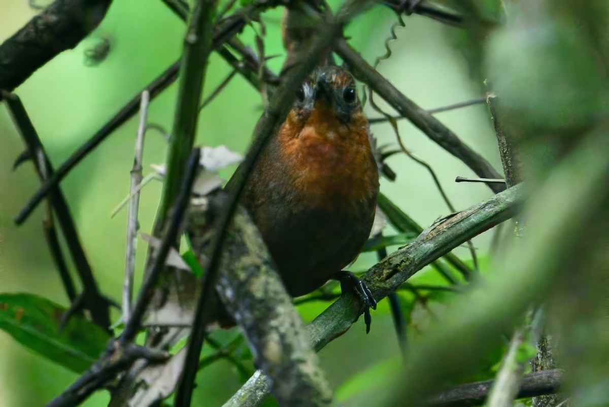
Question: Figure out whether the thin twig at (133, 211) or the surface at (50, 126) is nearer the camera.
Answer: The thin twig at (133, 211).

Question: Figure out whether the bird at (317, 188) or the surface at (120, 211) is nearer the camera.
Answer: The bird at (317, 188).

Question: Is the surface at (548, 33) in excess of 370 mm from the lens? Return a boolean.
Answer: False

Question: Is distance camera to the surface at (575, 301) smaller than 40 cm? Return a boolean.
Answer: True

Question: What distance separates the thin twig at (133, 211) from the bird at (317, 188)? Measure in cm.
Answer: Approx. 7.5 cm.

